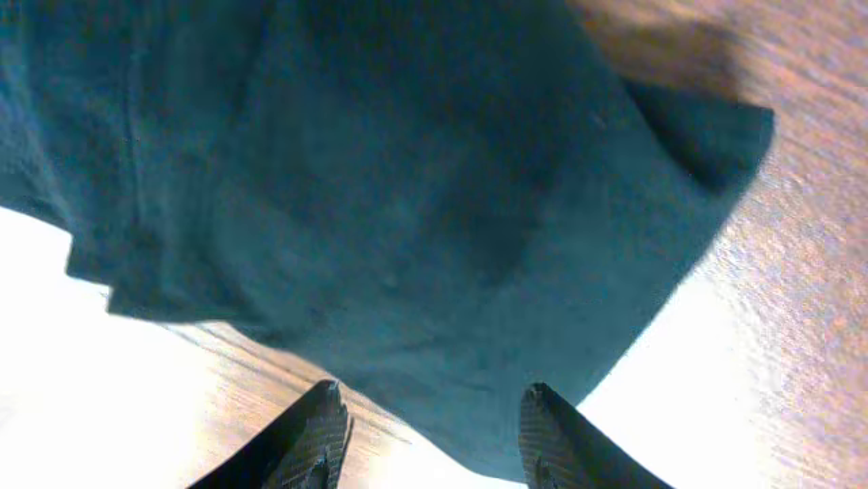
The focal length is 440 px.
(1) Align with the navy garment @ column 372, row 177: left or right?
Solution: left
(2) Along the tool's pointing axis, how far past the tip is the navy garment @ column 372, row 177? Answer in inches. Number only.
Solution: 2.7
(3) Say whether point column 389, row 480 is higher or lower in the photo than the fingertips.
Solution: lower
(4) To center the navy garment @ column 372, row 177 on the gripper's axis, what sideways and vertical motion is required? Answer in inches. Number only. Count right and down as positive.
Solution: -0.8, -1.2
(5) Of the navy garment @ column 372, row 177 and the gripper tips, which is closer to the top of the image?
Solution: the navy garment @ column 372, row 177
